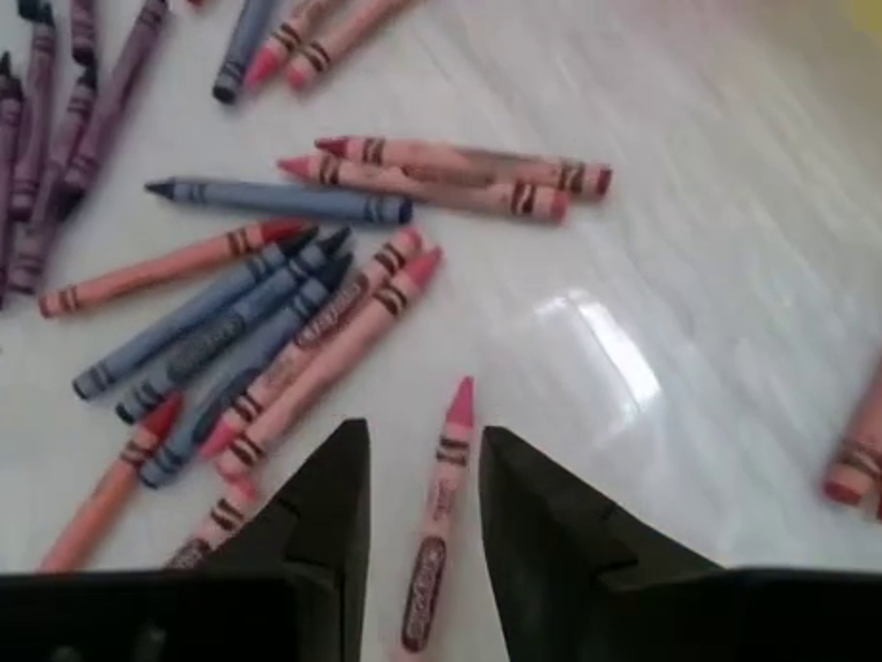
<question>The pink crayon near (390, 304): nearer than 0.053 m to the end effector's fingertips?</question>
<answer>No.</answer>
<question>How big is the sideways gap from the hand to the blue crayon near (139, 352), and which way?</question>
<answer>3.3 in left.</answer>
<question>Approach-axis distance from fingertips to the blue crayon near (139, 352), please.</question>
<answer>Around 3.4 in.</answer>
